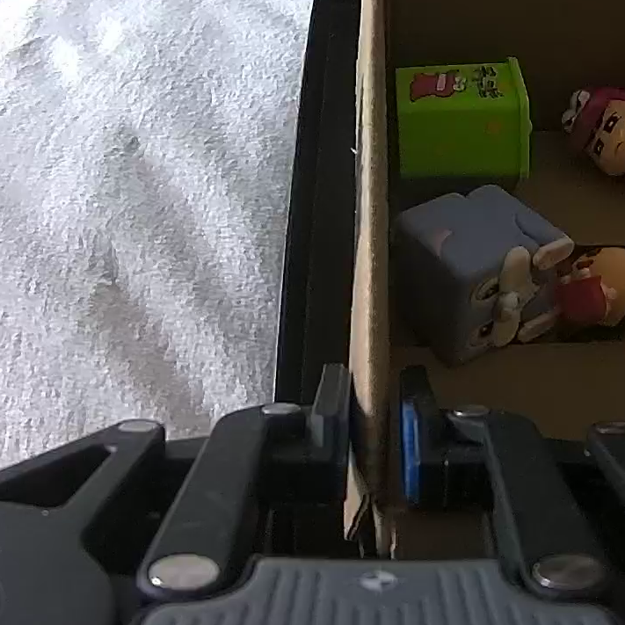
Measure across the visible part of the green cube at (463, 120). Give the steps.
True size: about 4.1 cm
Edge pixels: (461, 64), (466, 176)
Size in the image = sqrt((466 - 461)^2 + (176 - 64)^2) = 112 px
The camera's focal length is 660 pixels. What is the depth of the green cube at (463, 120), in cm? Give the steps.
Depth = focal length * true size / size in the image = 660 * 4.1 / 112 = 24.2 cm
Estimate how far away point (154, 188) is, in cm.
28.1
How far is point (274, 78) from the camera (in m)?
0.325
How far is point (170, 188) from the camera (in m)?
0.280
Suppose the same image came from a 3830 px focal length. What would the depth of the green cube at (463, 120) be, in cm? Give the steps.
Depth = focal length * true size / size in the image = 3830 * 4.1 / 112 = 140.2 cm
